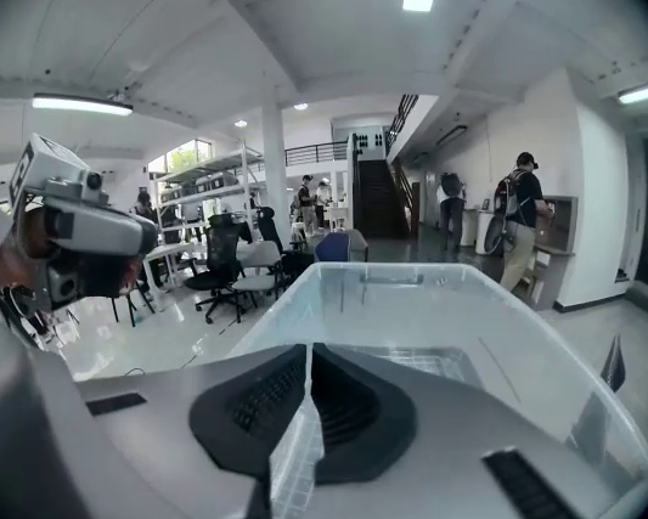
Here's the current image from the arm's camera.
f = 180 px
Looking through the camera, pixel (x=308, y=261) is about 2.35 m away.
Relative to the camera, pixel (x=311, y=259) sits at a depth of 2.38 m.
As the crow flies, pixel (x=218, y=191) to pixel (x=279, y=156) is 0.98 m.
